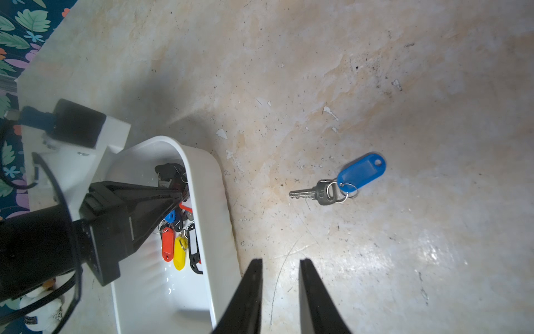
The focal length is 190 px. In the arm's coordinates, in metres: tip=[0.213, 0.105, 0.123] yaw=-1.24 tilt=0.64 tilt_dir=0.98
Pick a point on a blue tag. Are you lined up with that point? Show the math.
Blue tag: at (368, 168)
Where the gripper would land, going straight down: (318, 217)
Gap right in the image ≈ 0.048 m
Gap up in the image ≈ 0.048 m
Image right, in the arm's axes = (cos(yaw), sin(yaw)) = (cos(-1.24), sin(-1.24)) = (0.325, -0.946)
Image up, in the arm's axes = (-sin(yaw), cos(yaw)) = (0.946, 0.325)
Move = gap right × image right + gap up × image up = 0.048 × (0.325, -0.946) + 0.048 × (0.946, 0.325) = (0.061, -0.030) m
Goal = tip + move = (0.213, 0.105) + (0.061, -0.030) = (0.274, 0.075) m
Distance to move = √(0.061² + (-0.030)²) = 0.068 m
Lined up (within 0.02 m)? 0.068 ≥ 0.02, so no
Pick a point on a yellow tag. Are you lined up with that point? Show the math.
Yellow tag: at (180, 242)
Where the gripper would land, going straight down: (318, 217)
Gap right in the image ≈ -0.192 m
Gap up in the image ≈ -0.050 m
Image right, in the arm's axes = (cos(yaw), sin(yaw)) = (cos(-1.24), sin(-1.24)) = (0.325, -0.946)
Image up, in the arm's axes = (-sin(yaw), cos(yaw)) = (0.946, 0.325)
Move = gap right × image right + gap up × image up = -0.192 × (0.325, -0.946) + (-0.050) × (0.946, 0.325) = (-0.110, 0.165) m
Goal = tip + move = (0.213, 0.105) + (-0.110, 0.165) = (0.103, 0.270) m
Distance to move = √((-0.110)² + 0.165²) = 0.198 m
Lined up (within 0.02 m)? 0.198 ≥ 0.02, so no
